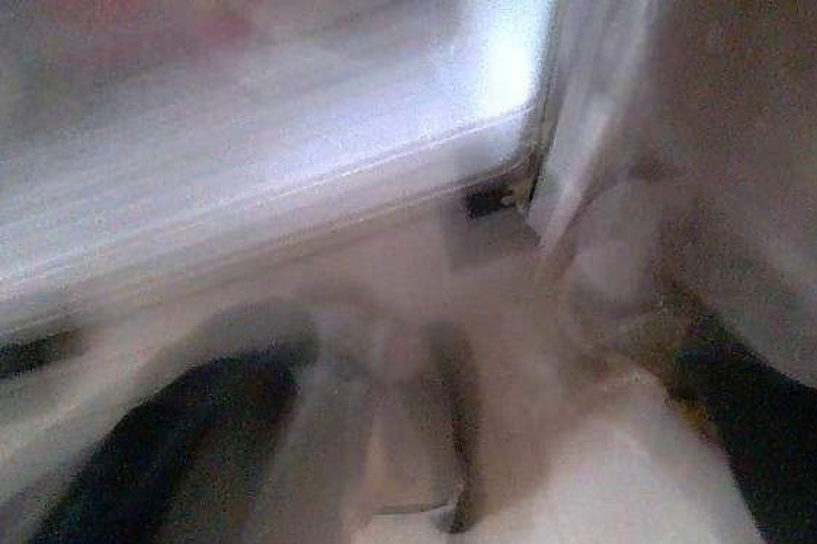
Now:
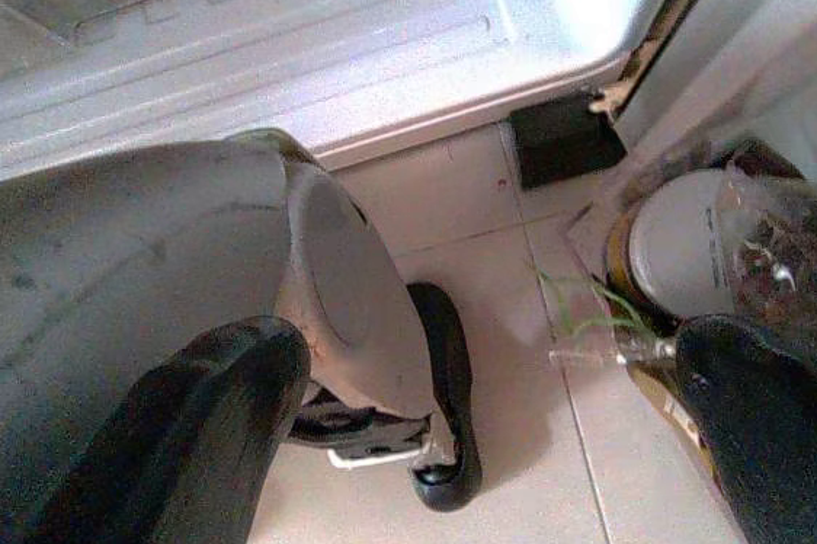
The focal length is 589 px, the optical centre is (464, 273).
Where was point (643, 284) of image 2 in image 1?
moved
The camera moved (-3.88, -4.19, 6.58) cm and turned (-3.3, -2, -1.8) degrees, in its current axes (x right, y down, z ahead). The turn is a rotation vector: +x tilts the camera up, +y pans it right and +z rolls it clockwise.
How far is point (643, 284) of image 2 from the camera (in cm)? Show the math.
In image 1: it moved, so can't triangulate
Depth by eye ≈ 34.5 cm
